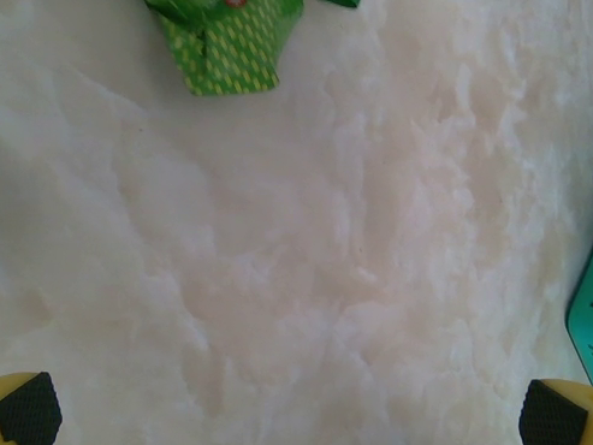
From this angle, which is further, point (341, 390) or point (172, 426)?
point (341, 390)

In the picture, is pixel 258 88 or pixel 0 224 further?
pixel 258 88

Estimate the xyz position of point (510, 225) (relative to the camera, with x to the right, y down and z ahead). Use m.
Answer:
(0.135, 0.002, 0.300)

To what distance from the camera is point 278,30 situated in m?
0.163

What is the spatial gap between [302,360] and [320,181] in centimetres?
7.5

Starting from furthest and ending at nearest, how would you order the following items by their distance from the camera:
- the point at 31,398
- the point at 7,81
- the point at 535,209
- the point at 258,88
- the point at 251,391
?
the point at 535,209 → the point at 251,391 → the point at 258,88 → the point at 7,81 → the point at 31,398

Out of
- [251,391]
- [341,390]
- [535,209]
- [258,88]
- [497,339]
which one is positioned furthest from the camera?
[535,209]

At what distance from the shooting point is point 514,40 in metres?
0.293

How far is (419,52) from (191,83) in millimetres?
136

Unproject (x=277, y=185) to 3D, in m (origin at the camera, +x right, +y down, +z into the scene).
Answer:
(-0.007, -0.014, 0.184)

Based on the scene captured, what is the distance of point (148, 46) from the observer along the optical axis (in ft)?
0.490

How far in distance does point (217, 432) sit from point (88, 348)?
0.195 feet

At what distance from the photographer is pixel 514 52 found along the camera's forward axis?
0.293 metres

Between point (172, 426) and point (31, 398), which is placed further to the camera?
point (172, 426)

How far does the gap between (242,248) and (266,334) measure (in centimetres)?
3.6

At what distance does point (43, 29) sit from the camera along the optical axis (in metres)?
0.130

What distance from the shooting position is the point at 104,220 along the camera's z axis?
143 millimetres

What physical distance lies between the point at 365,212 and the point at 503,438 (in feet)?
0.659

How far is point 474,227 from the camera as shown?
273 mm

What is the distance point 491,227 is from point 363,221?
4.36 inches

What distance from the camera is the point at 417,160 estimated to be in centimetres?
23.8

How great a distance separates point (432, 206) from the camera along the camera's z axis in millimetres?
247

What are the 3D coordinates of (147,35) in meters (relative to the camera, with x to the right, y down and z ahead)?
(-0.047, -0.059, 0.149)
